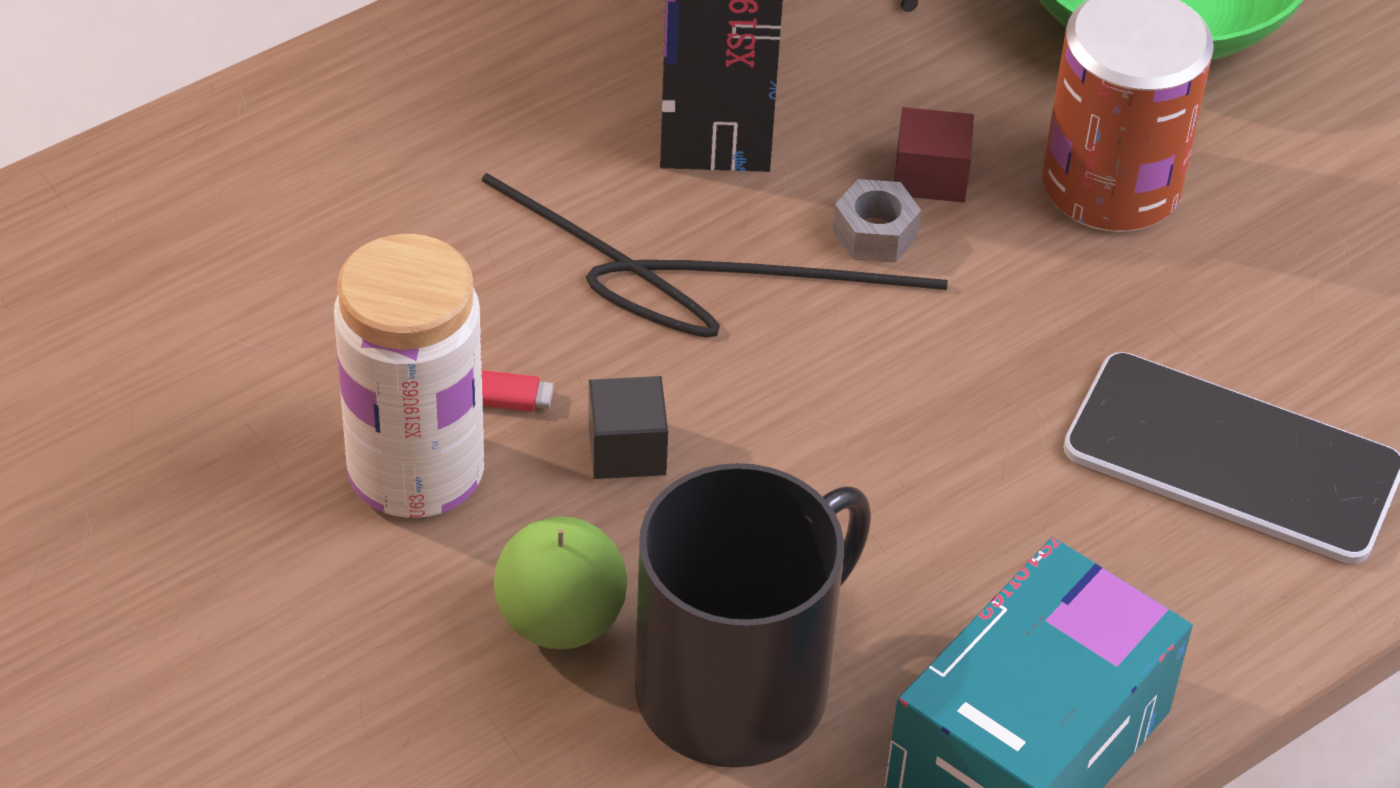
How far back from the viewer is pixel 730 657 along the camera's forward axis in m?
1.297

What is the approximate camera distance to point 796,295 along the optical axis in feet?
5.082

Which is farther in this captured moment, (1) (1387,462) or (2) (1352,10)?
(2) (1352,10)

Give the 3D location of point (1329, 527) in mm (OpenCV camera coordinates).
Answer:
(301, 64, 1451)

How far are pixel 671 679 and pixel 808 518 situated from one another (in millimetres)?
93

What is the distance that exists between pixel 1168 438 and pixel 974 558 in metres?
0.121

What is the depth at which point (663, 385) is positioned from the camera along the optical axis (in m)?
1.506

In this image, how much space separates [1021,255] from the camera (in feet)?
5.160

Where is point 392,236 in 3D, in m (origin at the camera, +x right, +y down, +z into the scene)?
(-0.140, -0.071, 1.379)

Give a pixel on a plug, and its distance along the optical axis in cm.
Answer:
(515, 391), 148.7 cm

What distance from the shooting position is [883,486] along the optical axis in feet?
4.819

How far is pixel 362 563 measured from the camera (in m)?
1.428

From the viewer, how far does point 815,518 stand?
1334mm

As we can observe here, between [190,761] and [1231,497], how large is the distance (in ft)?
1.665

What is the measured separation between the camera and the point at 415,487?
1.422 meters

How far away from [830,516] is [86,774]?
1.145 feet

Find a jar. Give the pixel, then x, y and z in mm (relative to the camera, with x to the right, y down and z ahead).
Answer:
(410, 375), at (-130, -8, 1361)

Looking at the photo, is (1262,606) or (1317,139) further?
(1317,139)

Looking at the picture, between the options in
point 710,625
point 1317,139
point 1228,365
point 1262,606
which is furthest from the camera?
point 1317,139
